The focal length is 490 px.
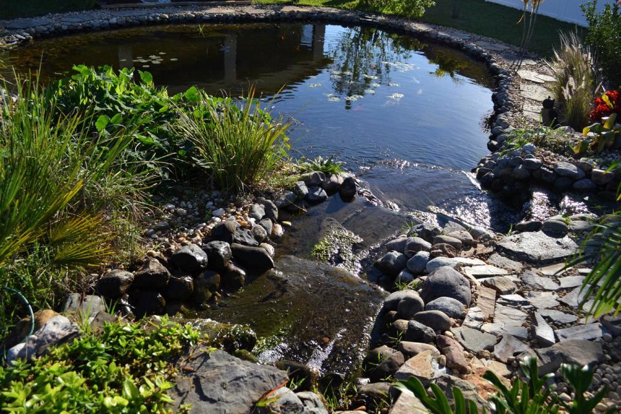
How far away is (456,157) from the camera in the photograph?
6508 millimetres

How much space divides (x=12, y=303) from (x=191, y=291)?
1150 mm

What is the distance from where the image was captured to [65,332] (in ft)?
7.57

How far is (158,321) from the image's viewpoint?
9.34 feet

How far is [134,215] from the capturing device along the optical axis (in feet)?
11.9

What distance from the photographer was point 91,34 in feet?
35.3

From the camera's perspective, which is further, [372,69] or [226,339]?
[372,69]

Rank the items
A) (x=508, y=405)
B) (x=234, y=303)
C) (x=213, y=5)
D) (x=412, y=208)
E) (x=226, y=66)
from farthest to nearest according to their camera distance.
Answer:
1. (x=213, y=5)
2. (x=226, y=66)
3. (x=412, y=208)
4. (x=234, y=303)
5. (x=508, y=405)

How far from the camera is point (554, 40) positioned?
1264 centimetres

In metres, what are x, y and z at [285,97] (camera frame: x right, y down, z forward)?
(-0.40, -1.76, 7.91)

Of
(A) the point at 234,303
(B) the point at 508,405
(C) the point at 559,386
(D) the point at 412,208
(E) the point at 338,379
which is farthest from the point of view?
(D) the point at 412,208

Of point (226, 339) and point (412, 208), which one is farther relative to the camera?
point (412, 208)

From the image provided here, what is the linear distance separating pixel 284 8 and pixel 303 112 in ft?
25.8

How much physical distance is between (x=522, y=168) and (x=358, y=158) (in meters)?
1.92

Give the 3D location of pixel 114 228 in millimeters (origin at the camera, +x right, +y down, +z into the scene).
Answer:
(-1367, 151, 3438)

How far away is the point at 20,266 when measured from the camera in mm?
2750

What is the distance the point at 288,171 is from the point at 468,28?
35.1ft

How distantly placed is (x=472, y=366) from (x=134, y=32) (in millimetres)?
10985

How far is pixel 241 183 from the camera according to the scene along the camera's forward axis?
454cm

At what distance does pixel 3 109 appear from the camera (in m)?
3.54

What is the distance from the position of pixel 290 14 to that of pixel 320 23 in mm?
859

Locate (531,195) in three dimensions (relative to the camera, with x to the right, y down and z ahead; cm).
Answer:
(238, -12, 530)
